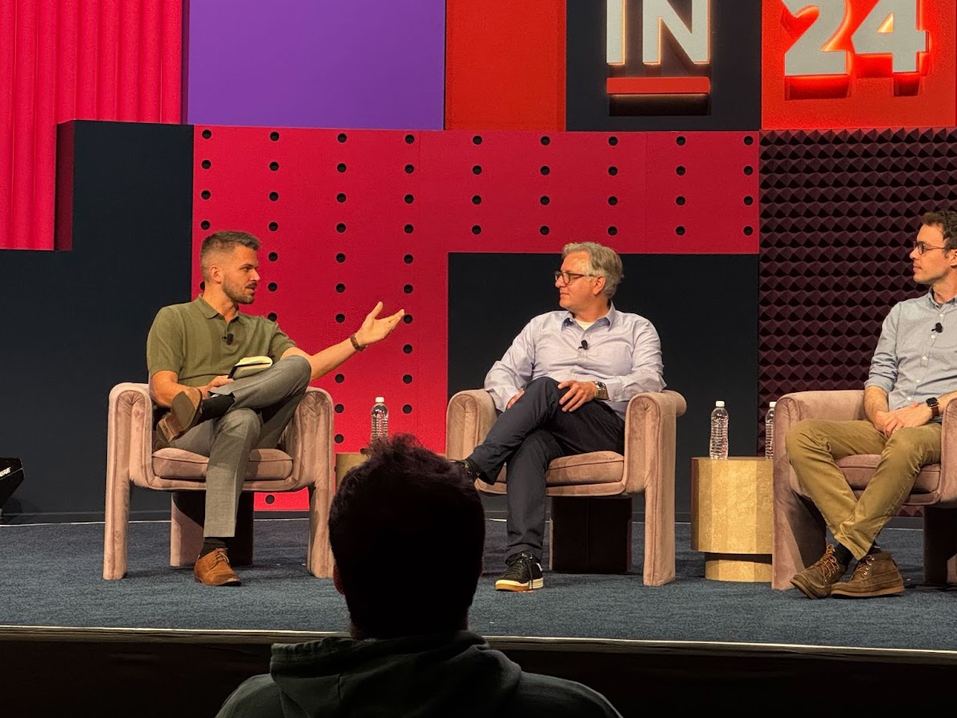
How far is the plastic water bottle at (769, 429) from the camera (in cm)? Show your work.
Edges: (770, 400), (768, 458)
Physical size ≈ 21.5 cm
Size in pixels = √((770 - 768)² + (458 - 400)²) = 58 px
Focal length ≈ 1690 px
Distance from the camera = focal length · physical size / size in pixels = 1690 · 21.5 / 58 = 626.5 cm
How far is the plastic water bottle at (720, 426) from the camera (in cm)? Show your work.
Edges: (718, 400), (718, 459)
Physical size ≈ 21.0 cm
Size in pixels = 459 - 400 = 59 px
Distance from the camera = focal length · physical size / size in pixels = 1690 · 21.0 / 59 = 601.5 cm
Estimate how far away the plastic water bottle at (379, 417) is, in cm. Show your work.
Edges: (380, 396), (379, 441)
Physical size ≈ 16.5 cm
Size in pixels = √((380 - 379)² + (441 - 396)²) = 45 px
Distance from the camera = focal length · physical size / size in pixels = 1690 · 16.5 / 45 = 619.7 cm
